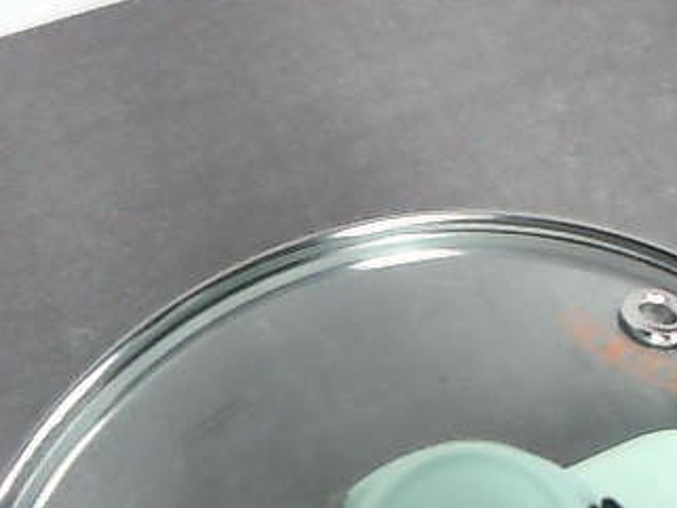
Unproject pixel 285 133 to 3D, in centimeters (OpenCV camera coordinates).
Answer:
(-2.7, -6.2, 51.1)

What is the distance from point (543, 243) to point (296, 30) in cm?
40.1

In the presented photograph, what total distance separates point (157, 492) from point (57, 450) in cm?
1.8

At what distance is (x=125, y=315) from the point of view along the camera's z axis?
46.0cm

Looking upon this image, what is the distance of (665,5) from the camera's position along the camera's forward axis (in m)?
0.540

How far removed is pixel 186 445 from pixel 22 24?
0.450 metres

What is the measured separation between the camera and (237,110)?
1.713 ft

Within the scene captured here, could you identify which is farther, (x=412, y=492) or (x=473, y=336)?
(x=473, y=336)

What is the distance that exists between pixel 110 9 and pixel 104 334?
8.21 inches

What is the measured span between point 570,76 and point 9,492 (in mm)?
421

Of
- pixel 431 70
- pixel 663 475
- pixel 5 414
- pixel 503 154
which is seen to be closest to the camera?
pixel 663 475

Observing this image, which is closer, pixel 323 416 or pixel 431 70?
pixel 323 416

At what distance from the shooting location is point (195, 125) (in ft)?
1.702

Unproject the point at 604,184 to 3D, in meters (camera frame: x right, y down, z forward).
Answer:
(0.134, -0.036, 0.476)

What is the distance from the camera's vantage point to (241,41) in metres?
0.549

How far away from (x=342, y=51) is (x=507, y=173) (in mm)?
121

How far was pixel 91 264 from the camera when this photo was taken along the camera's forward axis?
1.565ft

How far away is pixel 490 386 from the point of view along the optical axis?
6.62 inches

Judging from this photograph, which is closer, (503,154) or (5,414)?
(5,414)

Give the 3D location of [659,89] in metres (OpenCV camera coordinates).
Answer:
(0.173, -0.090, 0.507)

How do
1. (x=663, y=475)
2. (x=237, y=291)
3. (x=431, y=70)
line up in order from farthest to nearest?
(x=431, y=70)
(x=237, y=291)
(x=663, y=475)

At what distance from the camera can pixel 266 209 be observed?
0.486 m

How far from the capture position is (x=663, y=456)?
0.157 m
